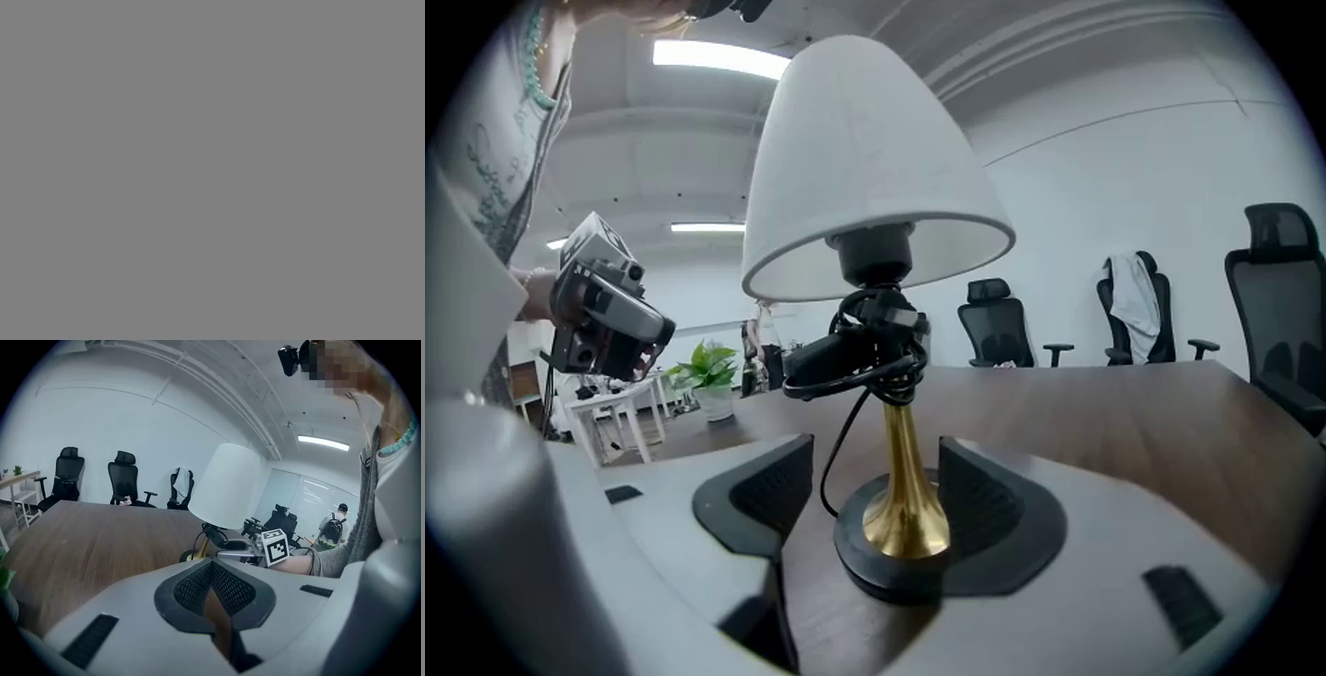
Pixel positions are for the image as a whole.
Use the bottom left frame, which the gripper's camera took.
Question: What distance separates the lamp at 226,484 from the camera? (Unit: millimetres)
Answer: around 189 mm

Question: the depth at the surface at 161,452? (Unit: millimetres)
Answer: around 1451 mm

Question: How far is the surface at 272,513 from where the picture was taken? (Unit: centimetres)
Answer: around 207.9 cm

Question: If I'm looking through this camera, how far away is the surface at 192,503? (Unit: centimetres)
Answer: around 22.2 cm

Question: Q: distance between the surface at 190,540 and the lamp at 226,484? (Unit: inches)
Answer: around 14.7 in

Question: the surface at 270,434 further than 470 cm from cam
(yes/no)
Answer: no

